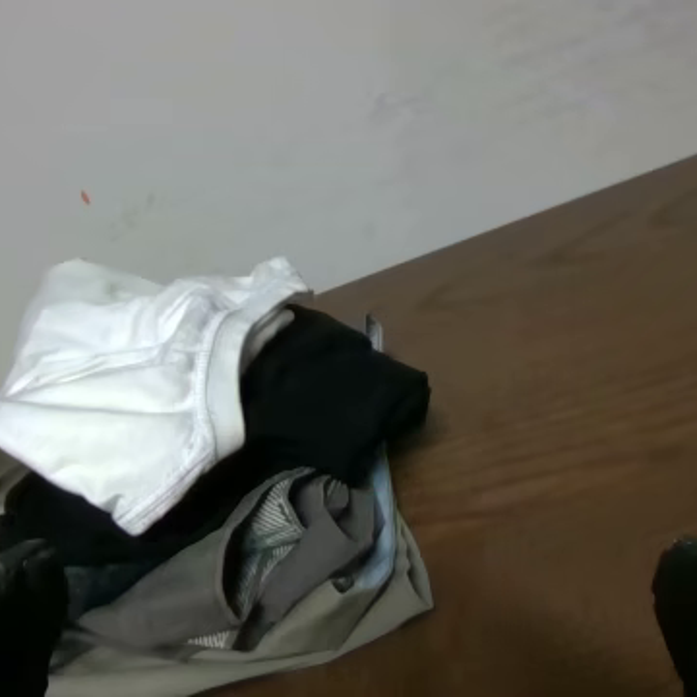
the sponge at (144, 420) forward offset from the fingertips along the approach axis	not in frame
